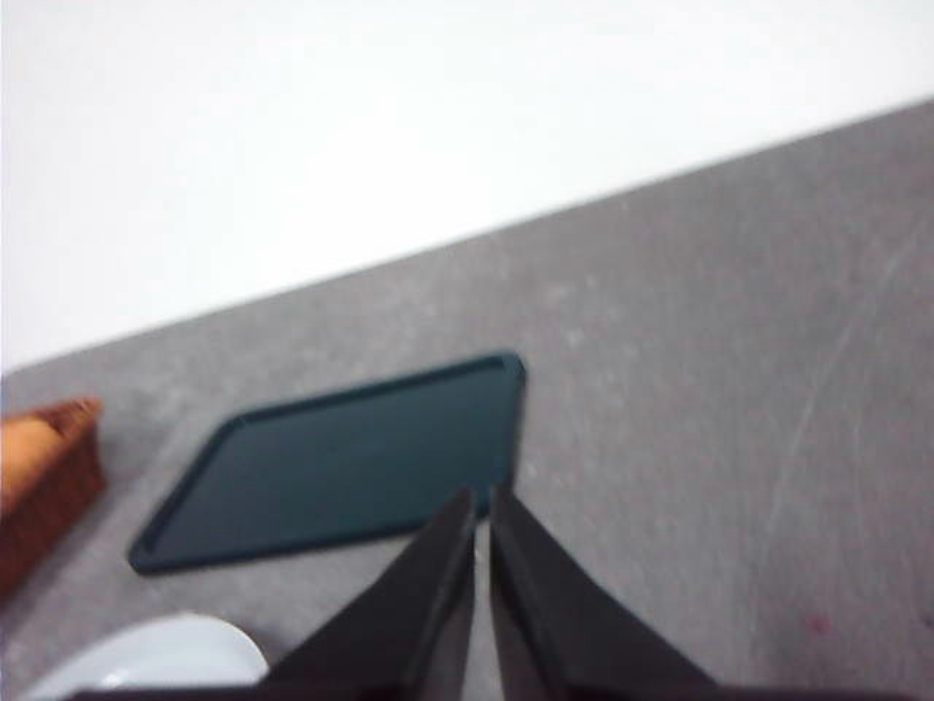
what is distance of the dark tray seen at (337,473) to the camera
A) 87.3 centimetres
B) 43.9 centimetres
=> B
For the dark tray seen at (337,473), what's the left/right correction for the gripper?
A) 9.4 centimetres left
B) 9.4 centimetres right
=> A
